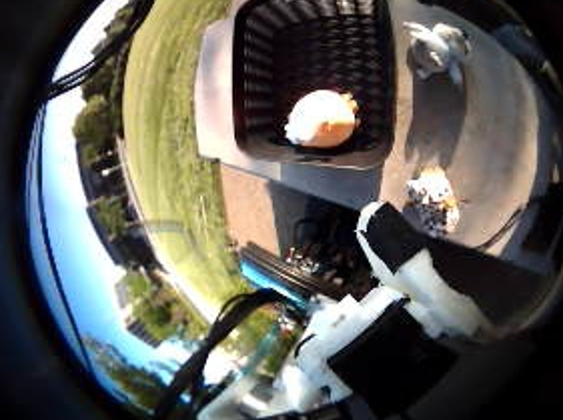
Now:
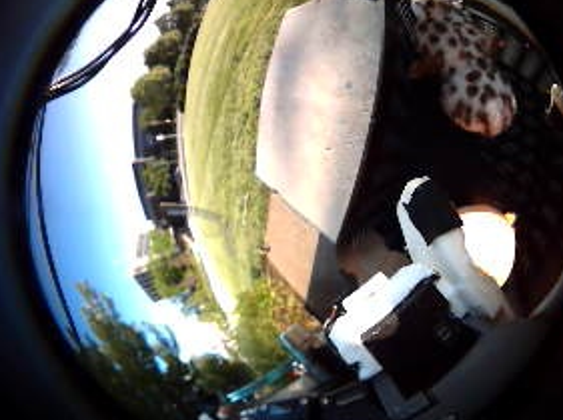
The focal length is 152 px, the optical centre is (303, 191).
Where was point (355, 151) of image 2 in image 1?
hidden
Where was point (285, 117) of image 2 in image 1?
[211, 100]
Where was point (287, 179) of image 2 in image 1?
[220, 143]
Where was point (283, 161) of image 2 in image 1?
[215, 131]
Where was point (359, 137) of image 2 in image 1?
hidden
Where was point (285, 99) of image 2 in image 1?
[210, 88]
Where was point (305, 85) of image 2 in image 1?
[220, 76]
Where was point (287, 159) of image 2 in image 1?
[217, 128]
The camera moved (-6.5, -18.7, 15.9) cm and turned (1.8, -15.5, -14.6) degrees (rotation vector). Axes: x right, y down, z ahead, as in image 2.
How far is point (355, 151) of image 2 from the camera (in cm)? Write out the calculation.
Match in image 1: hidden, so can't triangulate
Estimated depth ~ 26.3 cm
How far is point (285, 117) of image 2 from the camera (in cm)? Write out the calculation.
Match in image 1: (211, 100)
Lens distortion: too large to triangulate
Estimated depth ~ 37.0 cm
